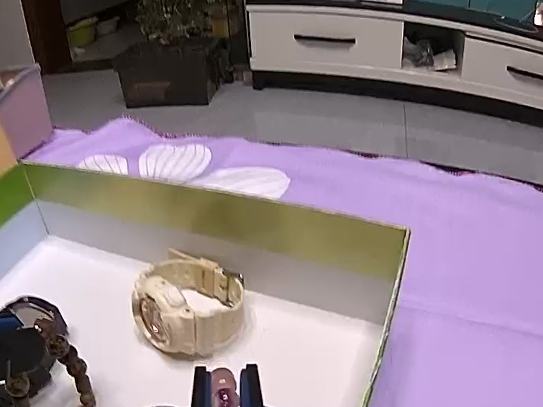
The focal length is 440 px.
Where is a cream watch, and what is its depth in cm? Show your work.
Pixel: (172, 326)
Opposite edges: (132, 291), (242, 320)
Size in pixels = √((242 - 132)² + (320 - 291)²) = 114 px
Real size ≈ 6.2 cm
Depth = focal length × real size / size in pixels = 440 × 6.2 / 114 = 23.9 cm
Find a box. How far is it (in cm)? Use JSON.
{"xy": [72, 239], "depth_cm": 33.5}
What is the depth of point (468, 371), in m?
0.22
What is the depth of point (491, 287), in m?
0.27
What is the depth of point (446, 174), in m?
0.38
